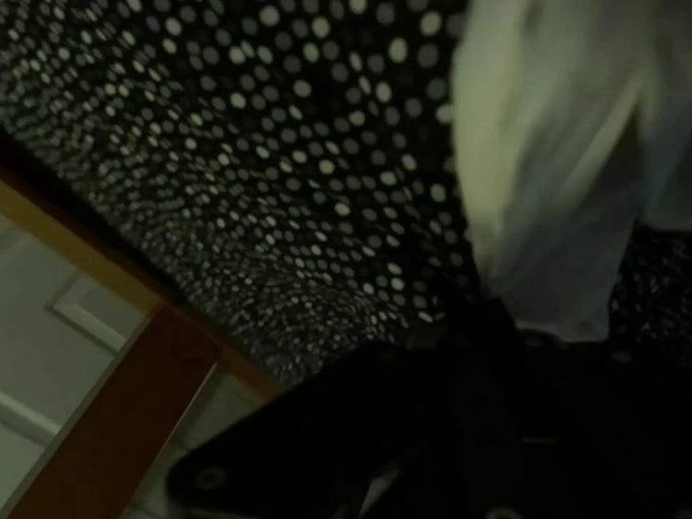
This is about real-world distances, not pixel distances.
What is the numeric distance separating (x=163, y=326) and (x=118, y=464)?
0.414 ft

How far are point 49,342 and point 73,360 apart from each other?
0.06m

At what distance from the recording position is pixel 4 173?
45.6 cm

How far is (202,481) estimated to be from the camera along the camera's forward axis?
83 millimetres

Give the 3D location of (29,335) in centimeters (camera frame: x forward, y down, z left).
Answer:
(115.6, 16.2, 67.2)

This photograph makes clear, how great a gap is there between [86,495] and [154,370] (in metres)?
0.11

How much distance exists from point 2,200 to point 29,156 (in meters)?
0.05

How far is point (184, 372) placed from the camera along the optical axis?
0.52 metres

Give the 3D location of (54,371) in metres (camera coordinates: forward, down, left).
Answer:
(1.170, 0.243, 0.629)

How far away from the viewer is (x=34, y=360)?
115.4 cm

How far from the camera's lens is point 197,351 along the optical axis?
53.2cm

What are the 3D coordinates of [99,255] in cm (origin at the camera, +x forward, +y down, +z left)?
(49.8, -0.4, 22.6)

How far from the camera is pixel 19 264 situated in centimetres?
116.4

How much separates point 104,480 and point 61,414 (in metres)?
0.83

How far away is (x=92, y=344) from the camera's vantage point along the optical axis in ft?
4.03

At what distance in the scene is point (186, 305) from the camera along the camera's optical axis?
1.732ft

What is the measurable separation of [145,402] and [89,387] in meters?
0.83

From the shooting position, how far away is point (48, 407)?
1153 mm
